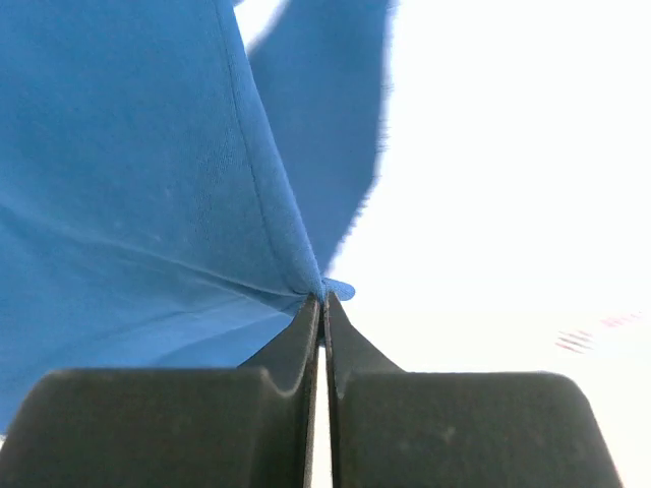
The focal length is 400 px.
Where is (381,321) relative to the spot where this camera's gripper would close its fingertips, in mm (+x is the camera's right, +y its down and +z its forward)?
(51, 45, 202)

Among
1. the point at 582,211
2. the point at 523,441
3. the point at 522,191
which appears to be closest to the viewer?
the point at 523,441

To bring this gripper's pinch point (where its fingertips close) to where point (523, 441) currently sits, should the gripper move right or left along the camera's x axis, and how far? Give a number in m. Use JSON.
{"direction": "right", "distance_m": 0.017}

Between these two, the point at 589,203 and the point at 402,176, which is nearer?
the point at 402,176

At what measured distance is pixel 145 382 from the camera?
34 millimetres

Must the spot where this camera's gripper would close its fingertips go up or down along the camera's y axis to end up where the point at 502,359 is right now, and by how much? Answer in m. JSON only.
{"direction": "down", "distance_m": 0.099}

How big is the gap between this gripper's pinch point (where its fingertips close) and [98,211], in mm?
122

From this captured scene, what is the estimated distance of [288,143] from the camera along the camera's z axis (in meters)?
0.274

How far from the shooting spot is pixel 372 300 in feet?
1.118

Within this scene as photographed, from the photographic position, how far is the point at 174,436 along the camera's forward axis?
0.102ft

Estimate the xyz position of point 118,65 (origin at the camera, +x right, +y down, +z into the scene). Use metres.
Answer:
(-0.094, -0.083, 0.180)

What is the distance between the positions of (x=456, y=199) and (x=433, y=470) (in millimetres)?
335

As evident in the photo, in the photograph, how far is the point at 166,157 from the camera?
184 mm

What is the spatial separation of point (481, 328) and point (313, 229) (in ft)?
0.705

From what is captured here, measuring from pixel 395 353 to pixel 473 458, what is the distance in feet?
1.151

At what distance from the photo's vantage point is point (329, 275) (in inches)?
12.47

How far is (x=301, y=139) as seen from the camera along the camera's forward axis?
0.910 feet

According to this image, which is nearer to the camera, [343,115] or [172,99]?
[172,99]

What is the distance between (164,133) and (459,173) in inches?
9.50

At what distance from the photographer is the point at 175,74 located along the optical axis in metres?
0.177

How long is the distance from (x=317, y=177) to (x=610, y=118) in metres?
0.307

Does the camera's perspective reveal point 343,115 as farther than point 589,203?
No

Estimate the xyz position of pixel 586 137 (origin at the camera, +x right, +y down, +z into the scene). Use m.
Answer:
(0.249, -0.106, 0.378)

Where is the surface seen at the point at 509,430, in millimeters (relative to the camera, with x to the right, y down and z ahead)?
(14, 14, 31)

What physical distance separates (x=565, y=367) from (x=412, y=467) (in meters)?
0.503

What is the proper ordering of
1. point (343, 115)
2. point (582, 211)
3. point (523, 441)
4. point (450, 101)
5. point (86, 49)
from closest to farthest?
point (523, 441), point (86, 49), point (343, 115), point (450, 101), point (582, 211)

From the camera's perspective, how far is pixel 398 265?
13.38 inches
